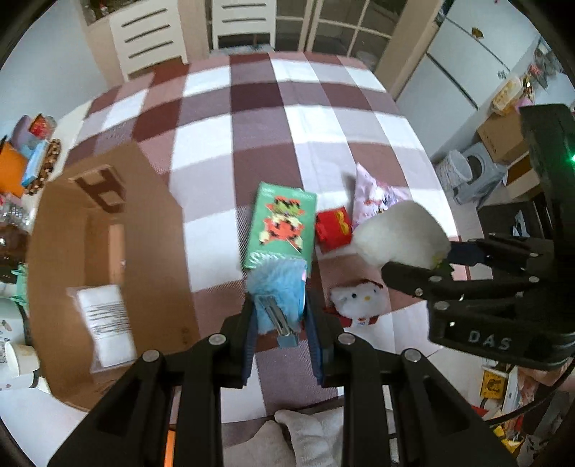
Say the depth of the spot at <159, 114>.
358 mm
closest to cam between the spot at <352, 193> and the spot at <401, 119>?
the spot at <352, 193>
What's the range from the camera to the spot at <104, 142>?
330 mm
From where this photo was taken, how far away is the spot at <199, 124>?
355 mm
